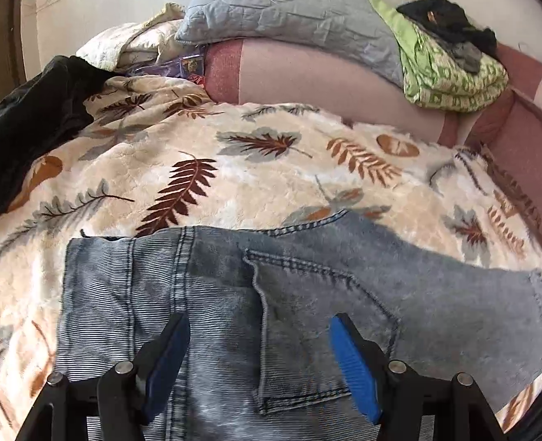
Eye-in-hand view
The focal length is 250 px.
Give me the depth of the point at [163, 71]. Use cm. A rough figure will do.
53

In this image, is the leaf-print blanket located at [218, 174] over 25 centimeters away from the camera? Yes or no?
Yes.

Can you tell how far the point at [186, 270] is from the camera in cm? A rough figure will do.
16

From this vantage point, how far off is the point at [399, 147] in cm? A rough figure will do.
52

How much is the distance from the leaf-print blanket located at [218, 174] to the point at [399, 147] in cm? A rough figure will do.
43

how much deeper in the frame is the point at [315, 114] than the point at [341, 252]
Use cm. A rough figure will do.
31

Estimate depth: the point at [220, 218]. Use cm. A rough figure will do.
27

